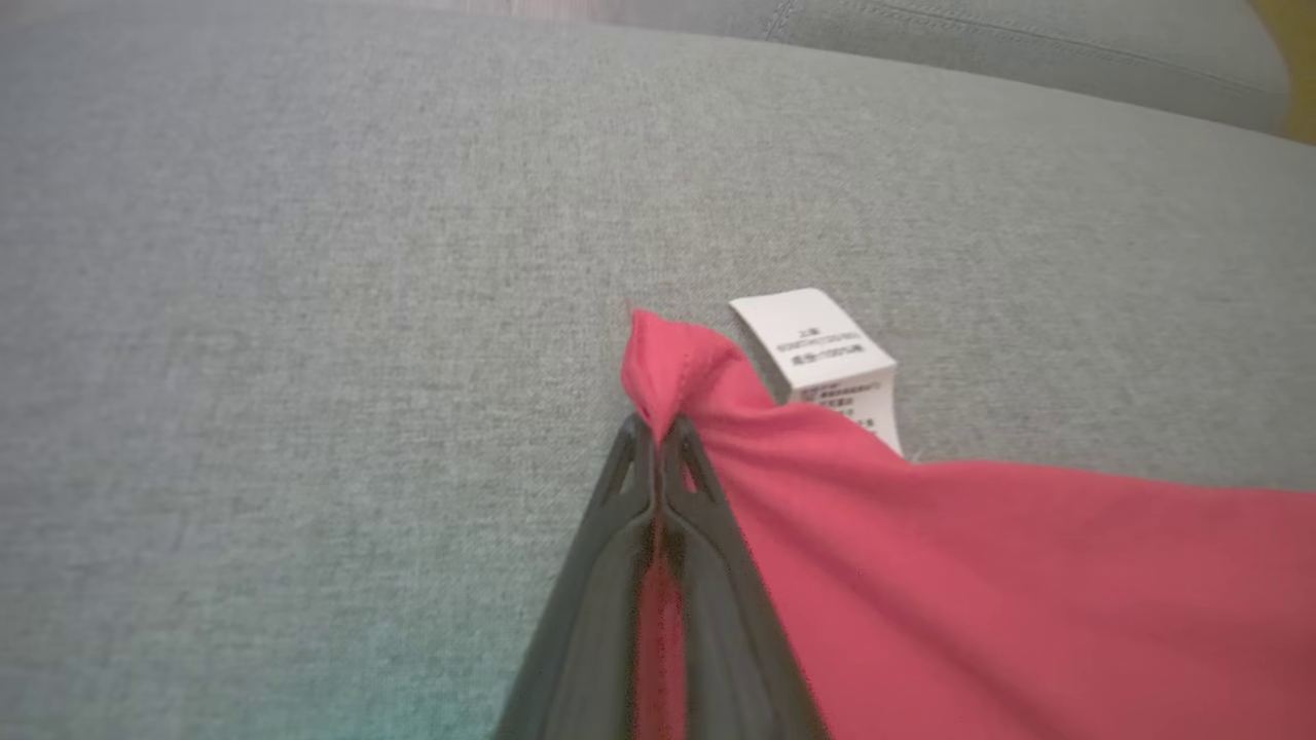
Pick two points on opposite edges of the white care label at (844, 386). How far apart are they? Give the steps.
Actual span: about 5.1 cm
Edge pixels: (750, 296), (899, 439)
Span in the image = sqrt((899 - 750)^2 + (439 - 296)^2) = 207 px
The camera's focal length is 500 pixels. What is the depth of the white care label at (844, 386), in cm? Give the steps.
Distance = focal length * actual span / span in the image = 500 * 5.1 / 207 = 12.3 cm
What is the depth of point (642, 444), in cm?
9.3
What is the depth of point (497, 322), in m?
0.119
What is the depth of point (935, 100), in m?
0.202
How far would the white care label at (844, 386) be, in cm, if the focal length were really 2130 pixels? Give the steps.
Distance = focal length * actual span / span in the image = 2130 * 5.1 / 207 = 52.5 cm
